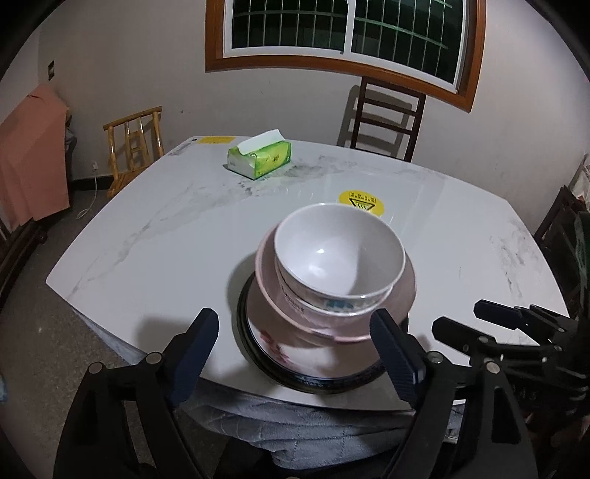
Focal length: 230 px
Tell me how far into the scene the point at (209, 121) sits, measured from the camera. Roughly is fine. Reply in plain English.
In this image, the depth of the point at (209, 121) is roughly 114 centimetres.
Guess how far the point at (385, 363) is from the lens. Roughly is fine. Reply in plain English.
The distance between the lens and the point at (385, 363) is 9 centimetres.
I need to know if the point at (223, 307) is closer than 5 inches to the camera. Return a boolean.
false
